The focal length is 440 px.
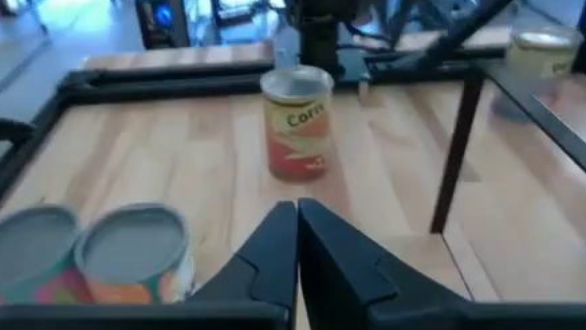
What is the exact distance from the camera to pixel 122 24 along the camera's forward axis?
10.589 feet

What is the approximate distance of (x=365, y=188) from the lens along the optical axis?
435 millimetres

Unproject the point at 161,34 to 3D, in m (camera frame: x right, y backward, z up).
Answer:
(-0.743, -2.357, 0.737)

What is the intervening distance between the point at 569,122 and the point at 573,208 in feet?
0.52

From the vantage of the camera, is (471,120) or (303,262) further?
(471,120)

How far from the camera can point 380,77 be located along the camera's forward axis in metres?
0.60

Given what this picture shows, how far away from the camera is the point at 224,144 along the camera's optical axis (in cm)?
49.9

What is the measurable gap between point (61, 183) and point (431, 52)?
0.49 m

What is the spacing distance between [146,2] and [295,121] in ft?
7.23

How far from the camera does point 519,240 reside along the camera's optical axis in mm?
381

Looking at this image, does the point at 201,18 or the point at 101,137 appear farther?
the point at 201,18

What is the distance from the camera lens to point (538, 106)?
202 millimetres

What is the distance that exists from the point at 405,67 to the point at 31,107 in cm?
226.8

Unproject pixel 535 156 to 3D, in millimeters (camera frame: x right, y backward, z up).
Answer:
(252, -475, 10)

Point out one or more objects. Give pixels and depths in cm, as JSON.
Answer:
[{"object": "white-topped can", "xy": [298, 126], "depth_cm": 39.8}]

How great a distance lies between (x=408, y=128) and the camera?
52.2 cm

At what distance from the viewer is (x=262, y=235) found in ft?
0.27

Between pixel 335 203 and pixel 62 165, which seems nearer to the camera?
pixel 335 203
